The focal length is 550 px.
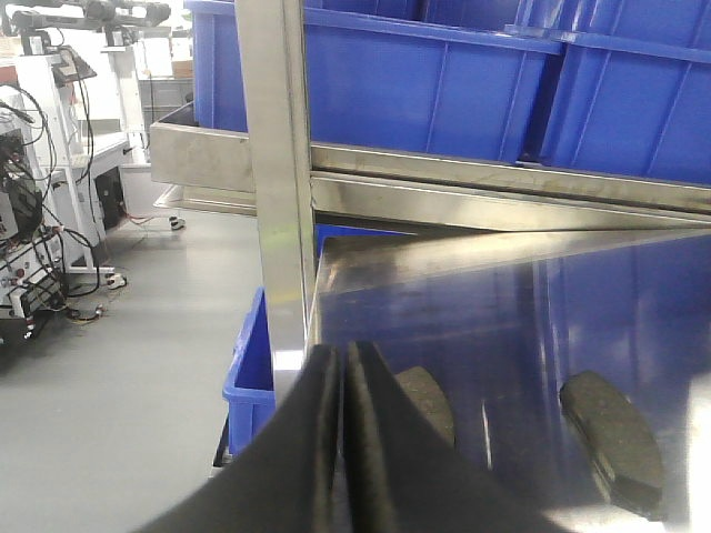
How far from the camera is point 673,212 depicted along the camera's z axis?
0.67 metres

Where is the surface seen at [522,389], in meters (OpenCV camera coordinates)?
(0.124, 0.098, 0.379)

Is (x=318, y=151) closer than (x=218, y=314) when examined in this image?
Yes

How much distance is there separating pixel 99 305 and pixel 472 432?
2059 millimetres

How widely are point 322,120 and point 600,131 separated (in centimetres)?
35.6

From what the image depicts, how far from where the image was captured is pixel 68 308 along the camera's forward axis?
2059 millimetres

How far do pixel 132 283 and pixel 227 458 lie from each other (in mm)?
1575

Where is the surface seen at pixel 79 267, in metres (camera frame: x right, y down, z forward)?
(-1.054, 0.086, 2.225)

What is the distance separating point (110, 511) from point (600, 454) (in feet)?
4.11

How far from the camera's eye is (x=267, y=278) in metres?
0.66

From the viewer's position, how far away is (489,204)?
646 mm

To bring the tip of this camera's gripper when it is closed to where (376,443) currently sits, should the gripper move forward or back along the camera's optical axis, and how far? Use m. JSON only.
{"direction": "back", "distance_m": 0.034}

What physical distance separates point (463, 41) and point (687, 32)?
0.26 m

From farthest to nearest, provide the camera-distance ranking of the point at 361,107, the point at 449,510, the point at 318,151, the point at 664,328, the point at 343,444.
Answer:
1. the point at 361,107
2. the point at 318,151
3. the point at 664,328
4. the point at 343,444
5. the point at 449,510

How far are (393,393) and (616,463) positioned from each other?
27.1cm

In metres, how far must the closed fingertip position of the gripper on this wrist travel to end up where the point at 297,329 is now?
0.58

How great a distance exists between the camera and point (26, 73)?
1867 mm

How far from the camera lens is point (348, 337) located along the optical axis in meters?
0.44

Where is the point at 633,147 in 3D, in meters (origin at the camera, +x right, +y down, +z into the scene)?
(0.371, -0.125, 0.704)

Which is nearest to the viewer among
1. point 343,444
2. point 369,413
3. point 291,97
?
point 369,413

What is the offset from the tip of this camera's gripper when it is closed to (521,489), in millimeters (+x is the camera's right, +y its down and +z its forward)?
(97, 102, 180)

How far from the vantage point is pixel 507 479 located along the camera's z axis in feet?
1.01

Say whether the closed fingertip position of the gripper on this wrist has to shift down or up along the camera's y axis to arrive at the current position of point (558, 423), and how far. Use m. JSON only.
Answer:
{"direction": "down", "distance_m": 0.081}

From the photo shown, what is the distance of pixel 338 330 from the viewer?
1.489 ft

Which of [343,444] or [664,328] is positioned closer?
[343,444]

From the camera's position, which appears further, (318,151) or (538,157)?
(538,157)

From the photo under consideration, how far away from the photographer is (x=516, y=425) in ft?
1.13
